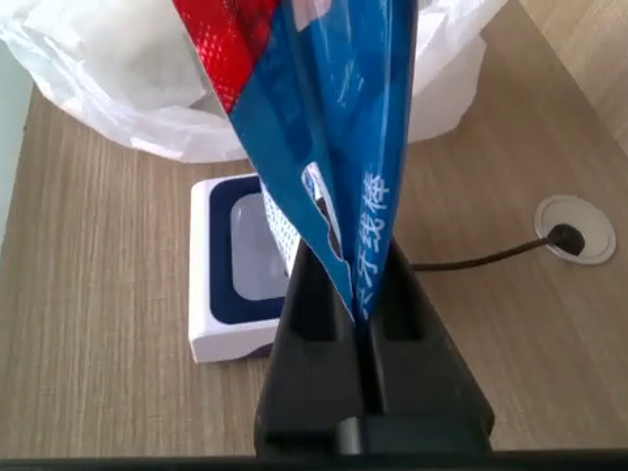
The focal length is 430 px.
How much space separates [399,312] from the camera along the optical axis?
0.274ft

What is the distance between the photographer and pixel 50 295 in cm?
22.7

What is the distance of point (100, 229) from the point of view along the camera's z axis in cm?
25.0

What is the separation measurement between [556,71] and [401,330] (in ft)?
1.264

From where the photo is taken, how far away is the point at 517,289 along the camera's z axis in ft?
0.856

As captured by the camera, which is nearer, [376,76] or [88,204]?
[376,76]

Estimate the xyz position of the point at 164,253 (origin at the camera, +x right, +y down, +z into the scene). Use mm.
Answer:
(-88, 10, 248)

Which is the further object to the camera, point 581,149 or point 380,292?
point 581,149

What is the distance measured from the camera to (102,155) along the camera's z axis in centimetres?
27.8

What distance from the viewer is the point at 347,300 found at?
0.084m

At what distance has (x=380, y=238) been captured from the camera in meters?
0.077

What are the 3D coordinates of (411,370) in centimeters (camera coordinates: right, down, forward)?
(1.7, 2.3, 7.4)

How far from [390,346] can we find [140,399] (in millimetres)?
173

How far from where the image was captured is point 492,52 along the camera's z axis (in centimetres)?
38.0

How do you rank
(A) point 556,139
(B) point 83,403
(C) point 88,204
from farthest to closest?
(A) point 556,139
(C) point 88,204
(B) point 83,403

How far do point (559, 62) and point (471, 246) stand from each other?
226mm

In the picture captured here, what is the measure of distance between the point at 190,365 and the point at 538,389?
184 millimetres

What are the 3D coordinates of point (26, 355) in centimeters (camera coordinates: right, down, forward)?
(-14.4, 6.0, 21.0)

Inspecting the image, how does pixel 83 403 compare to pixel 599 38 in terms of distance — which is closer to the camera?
pixel 83 403

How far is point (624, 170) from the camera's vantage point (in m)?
0.319

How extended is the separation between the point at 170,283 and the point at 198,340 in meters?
0.047

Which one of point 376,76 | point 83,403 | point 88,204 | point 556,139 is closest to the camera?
point 376,76
